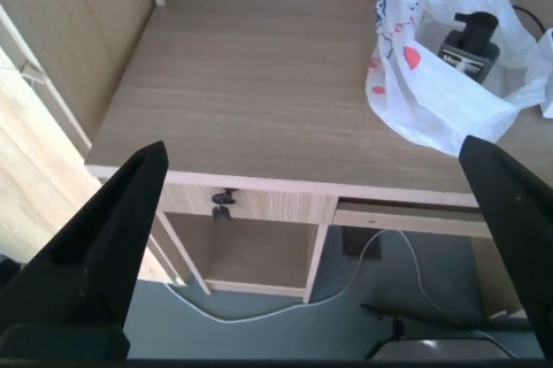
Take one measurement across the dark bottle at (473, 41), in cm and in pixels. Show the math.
True size ≈ 5.5 cm
Edge pixels: (454, 30), (497, 55)
Size in pixels = √((497 - 454)² + (55 - 30)²) = 50 px
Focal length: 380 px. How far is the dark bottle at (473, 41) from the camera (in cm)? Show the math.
Distance from the camera = focal length · true size / size in pixels = 380 · 5.5 / 50 = 41.8 cm
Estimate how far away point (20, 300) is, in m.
0.072
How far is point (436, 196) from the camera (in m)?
0.436
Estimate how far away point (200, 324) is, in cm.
99.6
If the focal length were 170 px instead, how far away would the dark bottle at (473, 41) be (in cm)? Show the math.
Distance from the camera = focal length · true size / size in pixels = 170 · 5.5 / 50 = 18.7 cm
